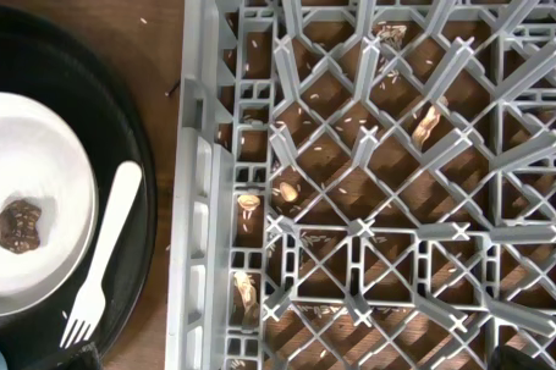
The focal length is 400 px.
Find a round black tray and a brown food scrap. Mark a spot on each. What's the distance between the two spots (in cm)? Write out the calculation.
Round black tray: pixel (43, 65), depth ≈ 34.9 cm
Brown food scrap: pixel (16, 236), depth ≈ 32.1 cm
Gap across the image ≈ 15.1 cm
Depth gap = 34.9 - 32.1 = 2.8 cm
Total distance = sqrt(gap across the image^2 + depth gap^2) = sqrt(15.1^2 + 2.8^2) = 15.4 cm
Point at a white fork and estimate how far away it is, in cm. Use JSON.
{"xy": [89, 301], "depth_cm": 32.4}
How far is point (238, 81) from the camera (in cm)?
31.8
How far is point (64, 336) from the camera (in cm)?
32.9
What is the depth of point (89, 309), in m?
0.325
